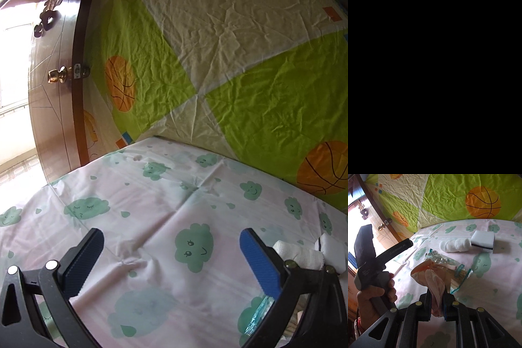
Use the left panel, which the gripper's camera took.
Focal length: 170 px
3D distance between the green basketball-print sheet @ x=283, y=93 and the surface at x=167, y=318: 14 in
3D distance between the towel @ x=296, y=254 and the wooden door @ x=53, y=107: 33 in
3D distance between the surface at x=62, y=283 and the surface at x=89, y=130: 26 in
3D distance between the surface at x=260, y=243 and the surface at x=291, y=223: 8 in
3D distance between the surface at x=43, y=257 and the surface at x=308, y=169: 18 in
